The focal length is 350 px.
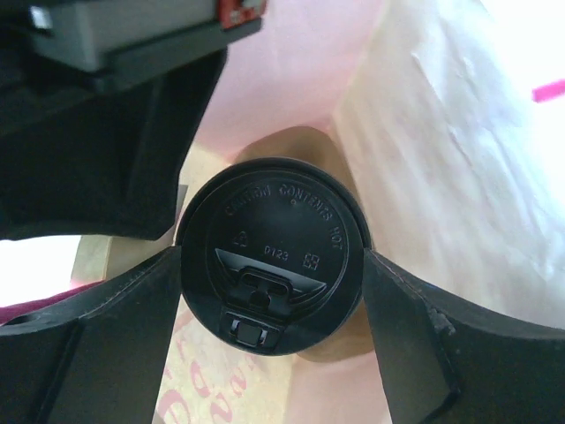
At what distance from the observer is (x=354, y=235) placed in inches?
5.65

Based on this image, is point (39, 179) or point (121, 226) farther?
point (121, 226)

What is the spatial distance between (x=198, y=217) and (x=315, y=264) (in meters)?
0.053

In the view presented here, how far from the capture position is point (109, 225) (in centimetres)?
9.4

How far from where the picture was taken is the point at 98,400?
0.079 m

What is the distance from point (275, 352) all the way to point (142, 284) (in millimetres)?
68

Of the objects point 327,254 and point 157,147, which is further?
point 327,254

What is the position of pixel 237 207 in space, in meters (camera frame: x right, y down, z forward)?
(-0.016, -0.003, 0.146)

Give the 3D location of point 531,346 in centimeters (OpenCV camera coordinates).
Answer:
(3.8, 1.9, 5.1)

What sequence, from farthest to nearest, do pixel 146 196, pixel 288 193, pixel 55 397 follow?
pixel 288 193
pixel 146 196
pixel 55 397

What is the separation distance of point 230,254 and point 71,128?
0.086 m

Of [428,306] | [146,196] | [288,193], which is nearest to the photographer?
[428,306]

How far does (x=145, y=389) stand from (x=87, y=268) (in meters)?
0.042

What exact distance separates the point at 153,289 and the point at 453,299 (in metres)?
0.089

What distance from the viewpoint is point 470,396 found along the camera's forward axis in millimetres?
67

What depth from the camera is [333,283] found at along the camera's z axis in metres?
0.145

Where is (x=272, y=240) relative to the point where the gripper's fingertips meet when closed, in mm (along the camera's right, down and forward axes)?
(0, -7, -3)

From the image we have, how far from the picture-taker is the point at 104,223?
0.302ft

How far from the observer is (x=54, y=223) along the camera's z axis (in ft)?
0.243

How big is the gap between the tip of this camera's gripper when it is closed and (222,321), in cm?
3.4

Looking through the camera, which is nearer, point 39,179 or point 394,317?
point 39,179

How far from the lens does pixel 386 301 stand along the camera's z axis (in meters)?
0.115

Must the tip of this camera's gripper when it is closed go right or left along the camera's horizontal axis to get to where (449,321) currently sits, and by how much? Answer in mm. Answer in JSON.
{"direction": "right", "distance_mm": 40}

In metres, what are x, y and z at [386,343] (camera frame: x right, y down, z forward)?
(0.037, 0.043, 0.115)

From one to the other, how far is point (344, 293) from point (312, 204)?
0.130 feet

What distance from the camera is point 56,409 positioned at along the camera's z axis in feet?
0.219

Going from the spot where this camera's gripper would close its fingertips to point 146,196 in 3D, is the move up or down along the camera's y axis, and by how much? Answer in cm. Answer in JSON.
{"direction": "up", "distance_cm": 2.4}
